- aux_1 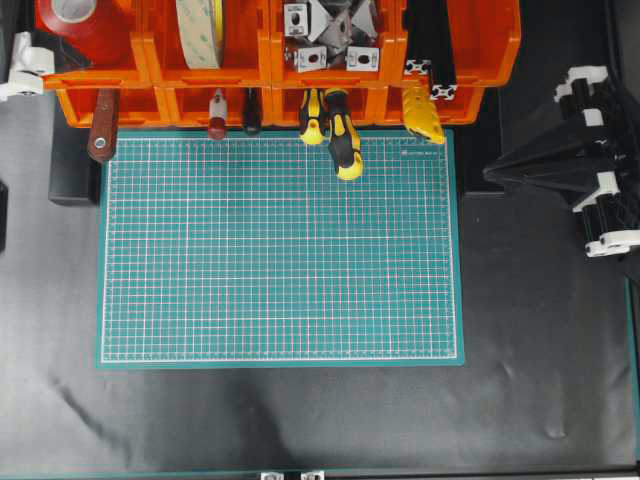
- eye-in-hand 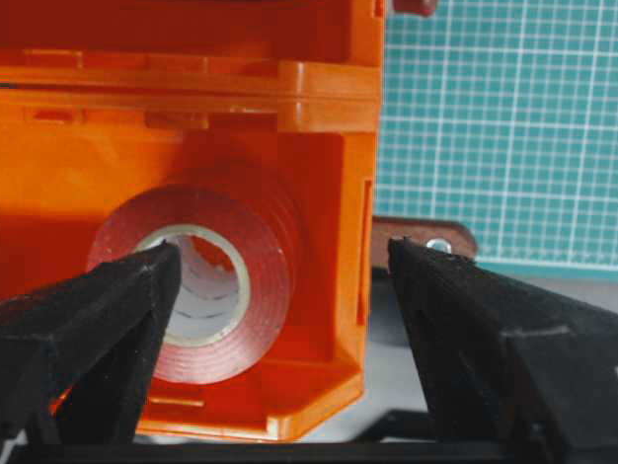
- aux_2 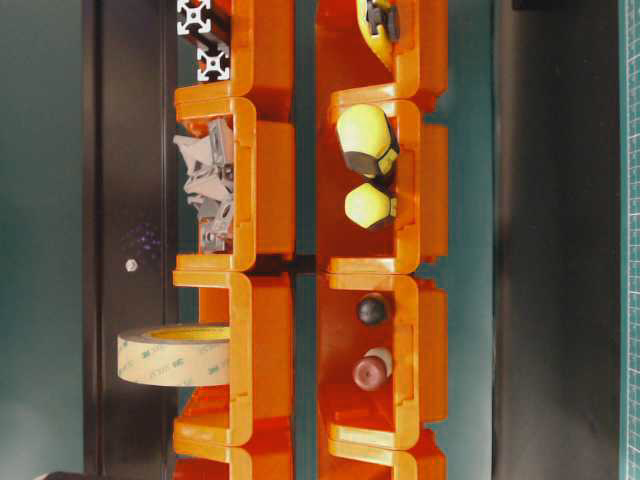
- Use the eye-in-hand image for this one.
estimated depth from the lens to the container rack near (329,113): 18.5 cm
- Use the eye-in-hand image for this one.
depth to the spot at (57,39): 24.3 cm
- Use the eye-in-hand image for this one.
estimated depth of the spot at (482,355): 10.0 cm
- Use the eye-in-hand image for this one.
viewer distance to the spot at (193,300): 21.4 cm
